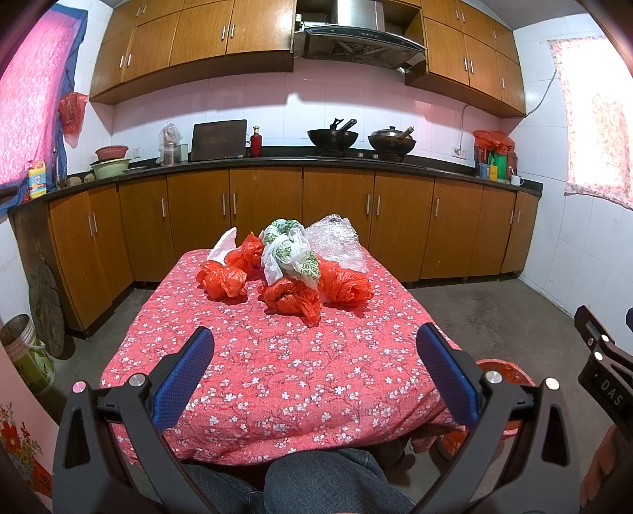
Along the camera's viewing axis, pixel [475, 316] is 46.5 inches out.
Along the camera's viewing axis, pixel [261, 104] is 58.9 inches out.
Along the camera's viewing axis, pixel [297, 273] is 15.6 inches out.
Along the camera's viewing axis, pixel [264, 323] is 15.2 inches out.
Along the camera's viewing axis, pixel [260, 339] is 13.7 inches out.
Along the camera's viewing axis, pixel [493, 314] is 46.4 inches out.
The camera is separated from pixel [442, 246] by 55.4 inches.
A straight line from pixel [475, 316] to pixel [260, 339] would be 52.6 inches long.
